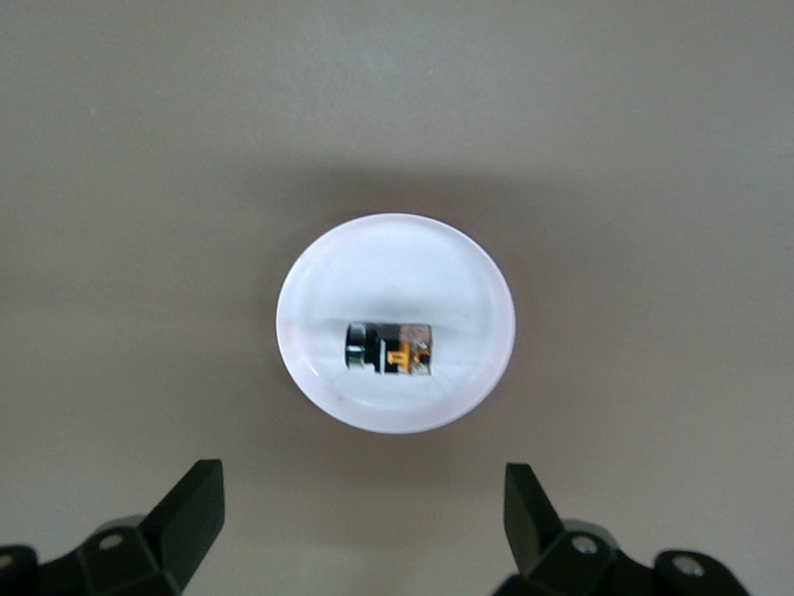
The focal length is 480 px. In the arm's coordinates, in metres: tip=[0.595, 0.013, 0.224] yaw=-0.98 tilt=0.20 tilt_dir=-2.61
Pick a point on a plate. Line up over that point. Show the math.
Plate: pixel (397, 268)
Where the gripper would land: (386, 286)
Gap right in the picture ≈ 0.009 m
Gap up in the picture ≈ 0.014 m
Picture right, in the arm's axes = (cos(yaw), sin(yaw)) = (cos(-0.98), sin(-0.98)) = (0.557, -0.830)
Picture up, in the arm's axes = (-sin(yaw), cos(yaw)) = (0.830, 0.557)
Move = gap right · picture right + gap up · picture up = 0.009 · (0.557, -0.830) + 0.014 · (0.830, 0.557) = (0.017, 0.000) m
New position = tip + move = (0.595, 0.013) + (0.017, 0.000) = (0.612, 0.013) m
Distance to move = √(0.017² + 0.000²) = 0.017 m
Lined up before the move (within 0.02 m)? 0.017 < 0.02, so yes
